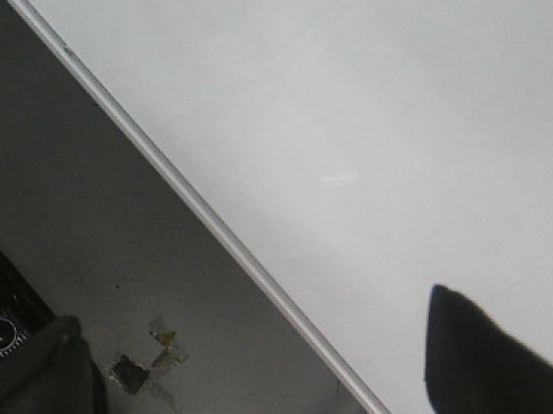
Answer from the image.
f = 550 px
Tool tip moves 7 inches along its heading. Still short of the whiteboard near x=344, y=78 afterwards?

Yes.

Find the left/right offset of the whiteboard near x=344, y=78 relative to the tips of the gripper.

Close to 5.3 centimetres right.

